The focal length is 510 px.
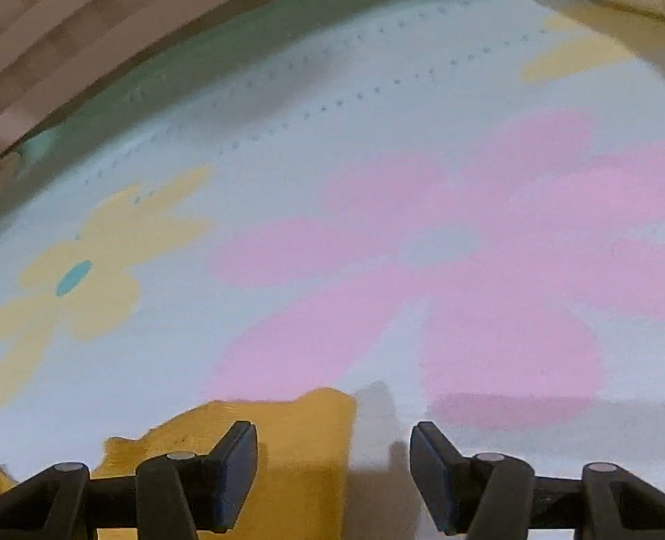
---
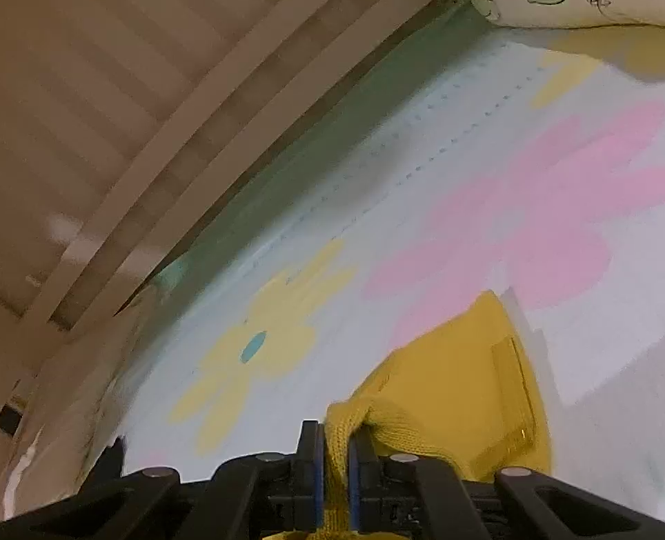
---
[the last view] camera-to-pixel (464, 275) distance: 38.0cm
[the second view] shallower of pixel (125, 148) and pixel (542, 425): pixel (542, 425)
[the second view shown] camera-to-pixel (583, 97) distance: 40.5cm
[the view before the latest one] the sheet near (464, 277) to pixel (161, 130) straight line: 49.1cm
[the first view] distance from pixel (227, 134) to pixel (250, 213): 16.3cm
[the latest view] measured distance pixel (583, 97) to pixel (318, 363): 34.3cm
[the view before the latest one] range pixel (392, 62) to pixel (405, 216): 22.4cm
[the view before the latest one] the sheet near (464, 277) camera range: 23.2cm
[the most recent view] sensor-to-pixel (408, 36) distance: 96.6cm
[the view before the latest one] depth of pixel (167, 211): 43.1cm
